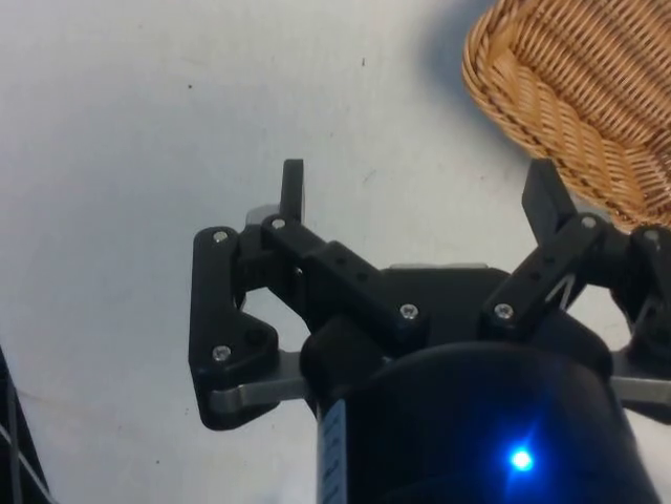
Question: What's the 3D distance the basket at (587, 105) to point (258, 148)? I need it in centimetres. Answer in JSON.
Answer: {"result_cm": 22.0}

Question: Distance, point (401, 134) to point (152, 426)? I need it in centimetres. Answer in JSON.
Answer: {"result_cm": 37.9}

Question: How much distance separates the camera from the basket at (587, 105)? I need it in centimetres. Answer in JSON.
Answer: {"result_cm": 41.5}

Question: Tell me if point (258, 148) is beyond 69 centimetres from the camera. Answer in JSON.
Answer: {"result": false}

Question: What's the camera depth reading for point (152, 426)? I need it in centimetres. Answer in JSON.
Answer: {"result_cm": 62.3}

